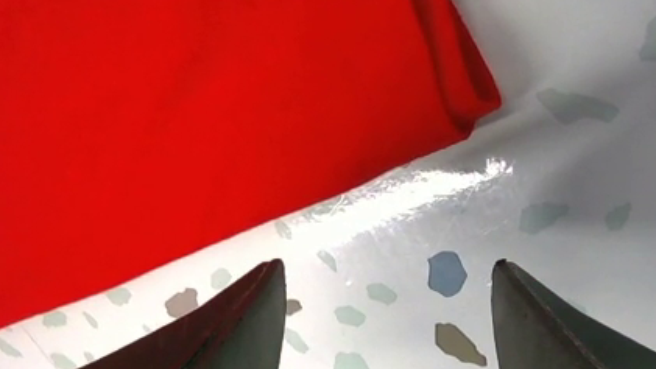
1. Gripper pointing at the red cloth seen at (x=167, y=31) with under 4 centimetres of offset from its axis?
no
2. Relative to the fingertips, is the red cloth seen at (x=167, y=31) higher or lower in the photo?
higher
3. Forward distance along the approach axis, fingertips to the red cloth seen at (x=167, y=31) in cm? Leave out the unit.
6.6
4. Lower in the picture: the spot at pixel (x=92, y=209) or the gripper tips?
the gripper tips
